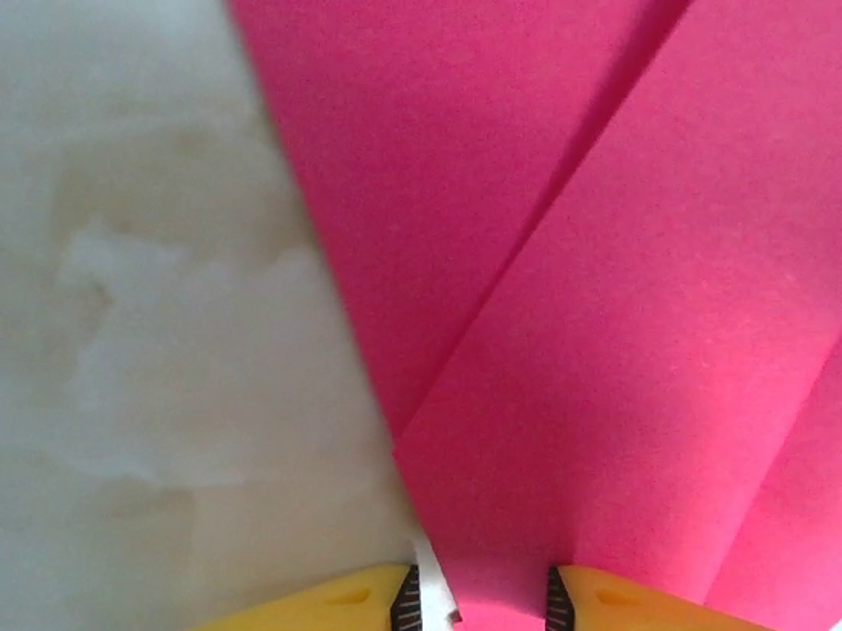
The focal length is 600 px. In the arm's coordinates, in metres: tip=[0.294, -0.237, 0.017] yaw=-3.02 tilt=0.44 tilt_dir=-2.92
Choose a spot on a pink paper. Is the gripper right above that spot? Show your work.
Pink paper: at (607, 417)
Spot straight below the gripper: (474, 575)
Offset right in the image ≈ 0.023 m
Offset up in the image ≈ 0.024 m
Image right, in the arm's axes = (cos(yaw), sin(yaw)) = (cos(-3.02), sin(-3.02)) = (-0.993, -0.121)
Image up, in the arm's axes = (-sin(yaw), cos(yaw)) = (0.121, -0.993)
Move = offset right × image right + offset up × image up = 0.023 × (-0.993, -0.121) + 0.024 × (0.121, -0.993) = (-0.020, -0.027) m
Target = tip + move = (0.294, -0.237) + (-0.020, -0.027) = (0.274, -0.264) m
Distance to move = √((-0.020)² + (-0.027)²) = 0.034 m
Lined up (within 0.02 m)? 0.034 ≥ 0.02, so no
